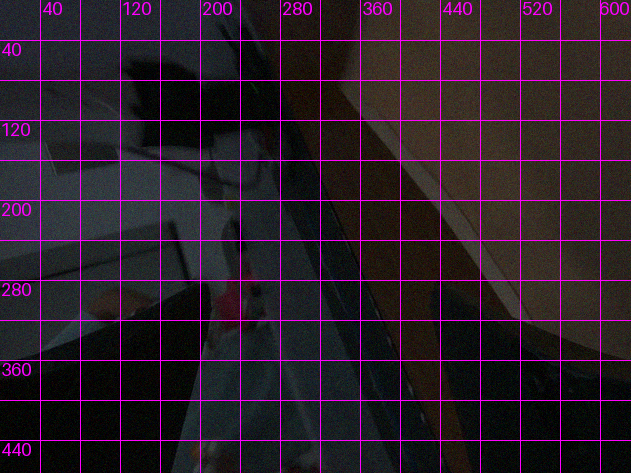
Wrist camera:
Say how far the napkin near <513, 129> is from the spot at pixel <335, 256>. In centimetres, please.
around 25.1 cm
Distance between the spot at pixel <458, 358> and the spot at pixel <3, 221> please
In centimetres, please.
around 284.2 cm
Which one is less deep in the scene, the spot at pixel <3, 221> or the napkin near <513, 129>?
the napkin near <513, 129>
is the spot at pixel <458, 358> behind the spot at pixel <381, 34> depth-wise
no
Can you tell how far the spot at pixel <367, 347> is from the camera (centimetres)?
around 38.2 cm
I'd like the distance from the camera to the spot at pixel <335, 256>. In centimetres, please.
around 39.5 cm
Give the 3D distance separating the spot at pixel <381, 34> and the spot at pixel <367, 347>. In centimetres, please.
around 27.4 cm
